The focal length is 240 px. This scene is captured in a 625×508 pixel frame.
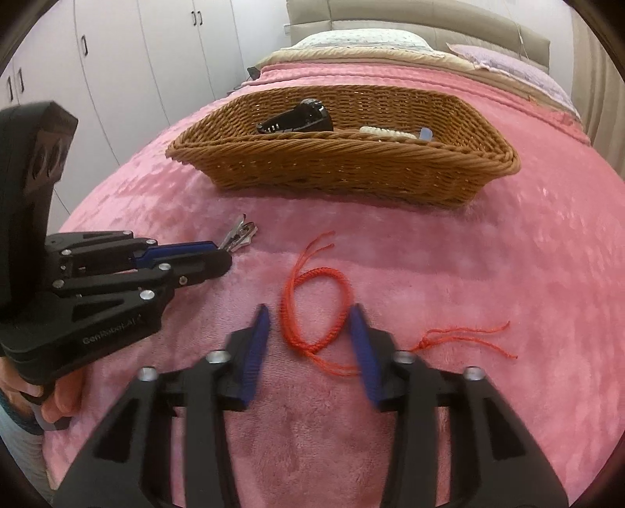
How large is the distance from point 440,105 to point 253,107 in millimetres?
241

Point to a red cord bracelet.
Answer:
[313, 309]

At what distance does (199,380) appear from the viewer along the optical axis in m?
0.064

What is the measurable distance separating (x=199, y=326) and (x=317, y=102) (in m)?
0.200

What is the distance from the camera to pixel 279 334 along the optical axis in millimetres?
119

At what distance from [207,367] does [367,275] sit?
0.098 meters

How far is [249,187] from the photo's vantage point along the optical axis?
0.210 metres

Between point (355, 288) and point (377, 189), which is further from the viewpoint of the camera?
point (377, 189)

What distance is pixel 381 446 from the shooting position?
76 millimetres

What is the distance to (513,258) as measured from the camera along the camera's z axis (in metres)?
0.128

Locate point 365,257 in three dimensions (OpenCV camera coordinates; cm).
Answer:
(3.2, 0.2, 14.5)

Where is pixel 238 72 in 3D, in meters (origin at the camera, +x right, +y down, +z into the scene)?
(-0.598, -1.477, 1.486)

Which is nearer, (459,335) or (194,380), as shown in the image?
(194,380)

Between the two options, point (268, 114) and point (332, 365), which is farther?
point (268, 114)

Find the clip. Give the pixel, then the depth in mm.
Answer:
(240, 237), 165 mm

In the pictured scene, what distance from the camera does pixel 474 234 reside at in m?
0.148

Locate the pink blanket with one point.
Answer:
(527, 254)

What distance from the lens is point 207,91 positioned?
4.132 feet

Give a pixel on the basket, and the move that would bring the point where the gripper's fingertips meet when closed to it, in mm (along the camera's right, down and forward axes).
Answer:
(352, 145), offset (22, -98, -3)

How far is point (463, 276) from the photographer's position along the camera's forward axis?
127 millimetres

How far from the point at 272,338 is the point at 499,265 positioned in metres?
0.151
